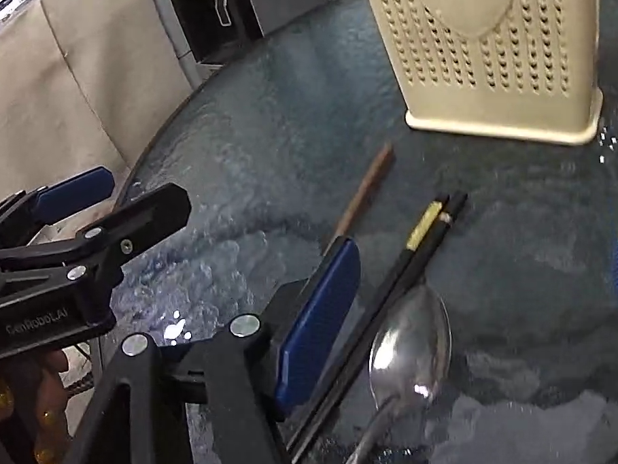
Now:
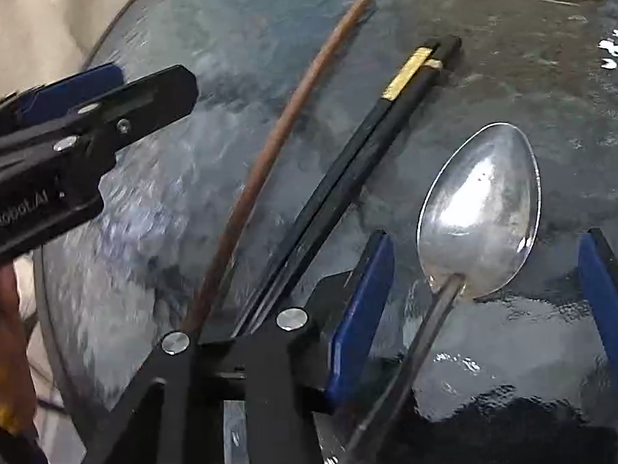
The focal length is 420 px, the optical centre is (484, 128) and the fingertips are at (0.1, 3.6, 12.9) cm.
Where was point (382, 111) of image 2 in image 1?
[406, 260]
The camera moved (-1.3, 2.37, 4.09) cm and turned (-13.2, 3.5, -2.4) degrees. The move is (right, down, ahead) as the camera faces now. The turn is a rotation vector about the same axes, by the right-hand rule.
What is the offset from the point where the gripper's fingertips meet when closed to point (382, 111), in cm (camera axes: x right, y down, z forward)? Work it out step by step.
In image 1: (406, 260)
Lens distortion: too large to triangulate
Estimated depth ≈ 17.4 cm
Right of the camera = (x - centre x) × depth / focal length = (382 - 484) × 17.4 / 420 = -4.2 cm
Down from the camera = (y - centre y) × depth / focal length = (111 - 128) × 17.4 / 420 = -0.7 cm
From the fingertips = (right, down, depth) - fingertips = (-4.2, -0.7, 17.4) - (0.1, 3.6, 12.9) = (-4.3, -4.3, 4.5) cm
Between the fingers? no
